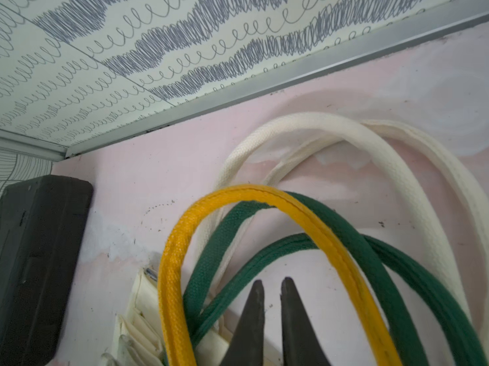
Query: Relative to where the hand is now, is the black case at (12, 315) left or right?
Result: That's left.
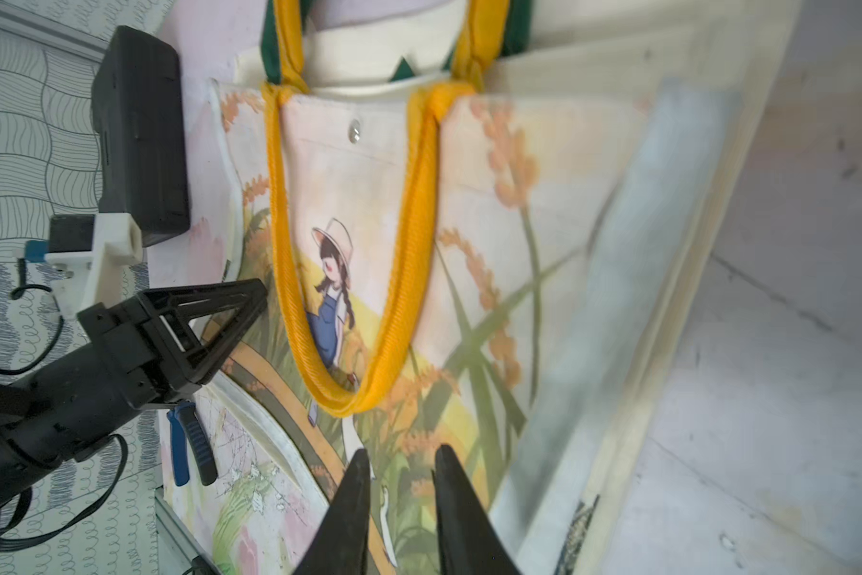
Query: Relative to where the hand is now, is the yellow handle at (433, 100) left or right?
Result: That's right.
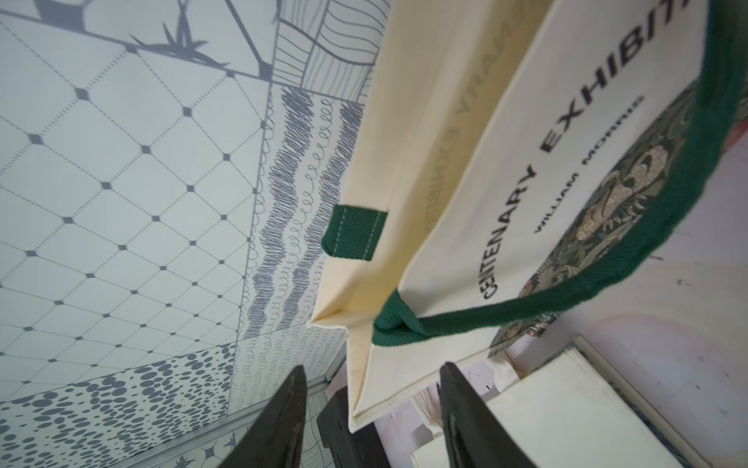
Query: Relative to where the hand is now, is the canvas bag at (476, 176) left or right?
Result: That's right.
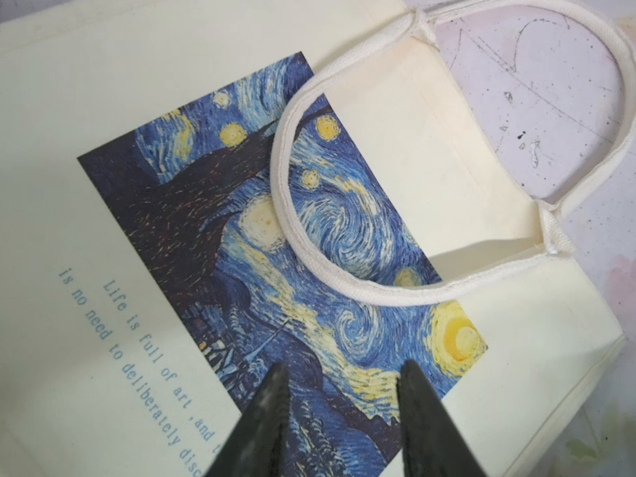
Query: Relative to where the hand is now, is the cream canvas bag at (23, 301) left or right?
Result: That's left.
